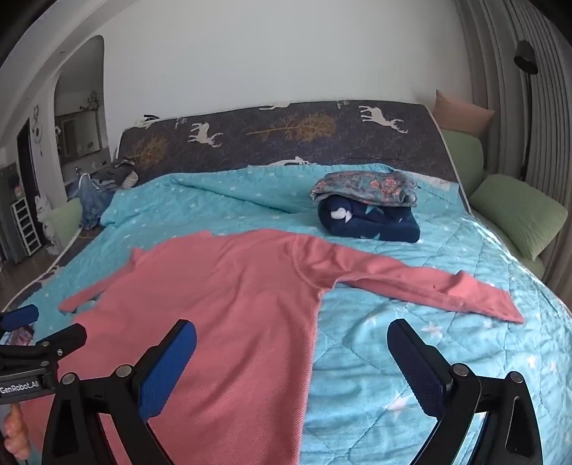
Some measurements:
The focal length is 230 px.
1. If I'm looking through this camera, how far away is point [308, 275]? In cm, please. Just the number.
32.7
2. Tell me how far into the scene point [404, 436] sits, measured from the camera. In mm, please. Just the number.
111
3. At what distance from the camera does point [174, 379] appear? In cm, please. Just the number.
7.4
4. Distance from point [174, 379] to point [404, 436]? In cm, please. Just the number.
17.5
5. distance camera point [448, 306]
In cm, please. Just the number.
23.6
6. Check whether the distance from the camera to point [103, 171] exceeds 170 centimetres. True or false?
False
